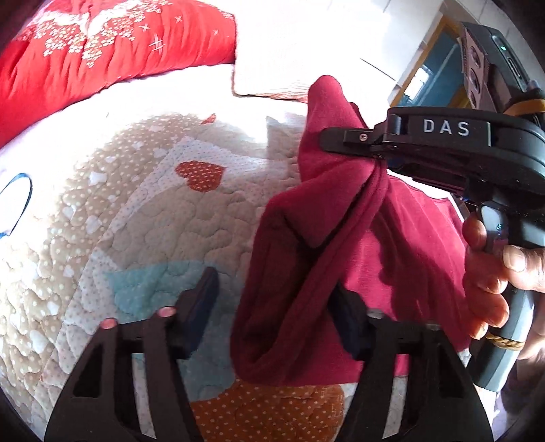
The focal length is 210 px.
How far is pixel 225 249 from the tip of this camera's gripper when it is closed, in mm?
37

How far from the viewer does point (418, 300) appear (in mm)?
147

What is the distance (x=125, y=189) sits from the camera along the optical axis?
14.1cm

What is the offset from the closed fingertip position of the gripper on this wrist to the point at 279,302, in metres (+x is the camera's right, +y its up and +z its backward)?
(0.006, -0.009, 0.020)

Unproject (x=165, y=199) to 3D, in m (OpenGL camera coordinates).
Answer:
(-0.082, 0.019, -0.151)

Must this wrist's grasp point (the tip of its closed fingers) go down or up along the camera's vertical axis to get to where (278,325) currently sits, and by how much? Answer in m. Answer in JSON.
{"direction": "down", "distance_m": 0.022}

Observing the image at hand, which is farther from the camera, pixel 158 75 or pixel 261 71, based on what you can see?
pixel 158 75

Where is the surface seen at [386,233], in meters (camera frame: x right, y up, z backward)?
(0.111, -0.010, -0.178)

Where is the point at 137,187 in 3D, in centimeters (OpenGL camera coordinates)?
(-10.9, 2.9, -14.7)

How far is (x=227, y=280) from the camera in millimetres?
131

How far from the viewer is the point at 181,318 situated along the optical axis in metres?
0.07

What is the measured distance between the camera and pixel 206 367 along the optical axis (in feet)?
0.31

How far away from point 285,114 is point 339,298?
297 mm

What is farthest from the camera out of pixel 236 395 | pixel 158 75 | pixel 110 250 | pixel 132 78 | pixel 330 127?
pixel 158 75

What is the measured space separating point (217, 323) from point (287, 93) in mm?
369

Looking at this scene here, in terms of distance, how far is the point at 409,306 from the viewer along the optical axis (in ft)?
0.47

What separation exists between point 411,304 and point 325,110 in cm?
17.9

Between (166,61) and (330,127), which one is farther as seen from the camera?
(166,61)

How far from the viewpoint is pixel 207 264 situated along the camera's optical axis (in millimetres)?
133

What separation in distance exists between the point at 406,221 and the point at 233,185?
0.19m

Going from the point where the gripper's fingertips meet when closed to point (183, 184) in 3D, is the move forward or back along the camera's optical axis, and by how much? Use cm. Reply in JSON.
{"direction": "forward", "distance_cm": 3.5}

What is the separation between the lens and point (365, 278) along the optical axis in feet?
0.49

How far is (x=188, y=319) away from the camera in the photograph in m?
0.07

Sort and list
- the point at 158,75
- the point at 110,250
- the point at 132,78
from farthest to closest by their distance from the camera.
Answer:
the point at 158,75 → the point at 132,78 → the point at 110,250

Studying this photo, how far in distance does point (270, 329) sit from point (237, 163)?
15.8 cm

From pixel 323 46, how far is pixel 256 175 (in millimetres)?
332
